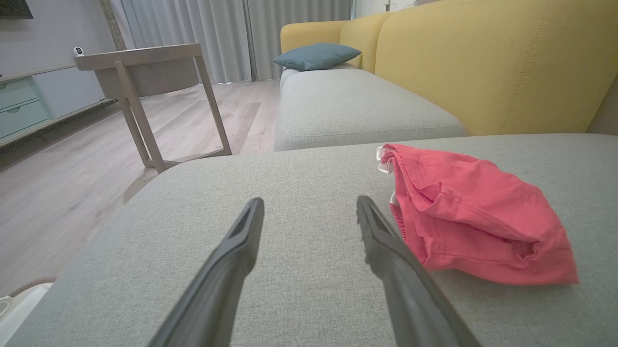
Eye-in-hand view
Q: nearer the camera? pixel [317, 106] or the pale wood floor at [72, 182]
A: pixel [317, 106]
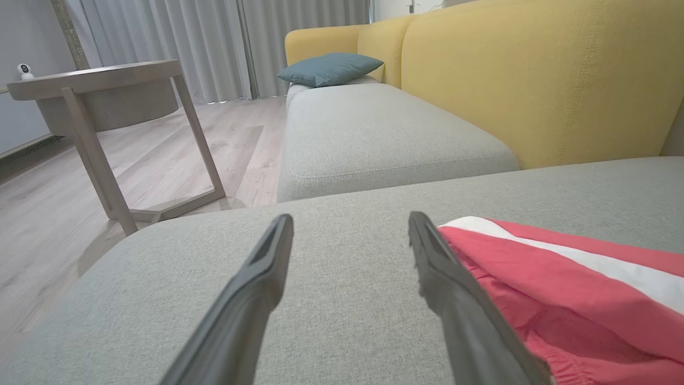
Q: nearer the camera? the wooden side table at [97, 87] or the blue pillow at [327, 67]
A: wooden side table
